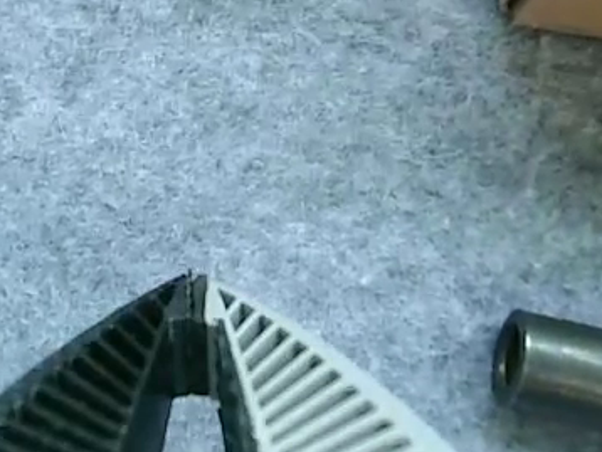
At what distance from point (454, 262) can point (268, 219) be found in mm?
37

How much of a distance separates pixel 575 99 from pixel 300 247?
0.211 feet

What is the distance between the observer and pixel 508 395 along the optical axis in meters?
0.139

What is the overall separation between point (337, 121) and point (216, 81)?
2.6cm

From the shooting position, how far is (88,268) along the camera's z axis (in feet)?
0.479

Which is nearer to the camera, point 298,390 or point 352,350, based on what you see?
point 298,390

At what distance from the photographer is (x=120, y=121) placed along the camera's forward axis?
152 millimetres

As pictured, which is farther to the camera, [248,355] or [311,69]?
[311,69]

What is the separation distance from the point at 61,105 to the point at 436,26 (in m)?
0.080

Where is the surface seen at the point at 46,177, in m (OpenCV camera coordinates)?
(-0.051, -0.010, 0.149)

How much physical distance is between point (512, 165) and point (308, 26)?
0.166ft

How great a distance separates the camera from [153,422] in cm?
10.9

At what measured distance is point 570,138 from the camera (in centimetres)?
15.7

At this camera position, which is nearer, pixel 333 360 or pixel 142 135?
pixel 333 360

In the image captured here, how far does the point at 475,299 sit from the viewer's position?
0.150m

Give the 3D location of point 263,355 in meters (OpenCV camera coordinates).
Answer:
(-0.005, 0.019, 0.110)

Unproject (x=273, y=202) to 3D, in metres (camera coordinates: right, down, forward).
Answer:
(-0.006, -0.005, 0.151)

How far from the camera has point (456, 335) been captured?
0.149m

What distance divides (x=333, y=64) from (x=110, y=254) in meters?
0.060

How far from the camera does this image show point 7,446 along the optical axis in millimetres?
87

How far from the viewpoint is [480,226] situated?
0.501 feet
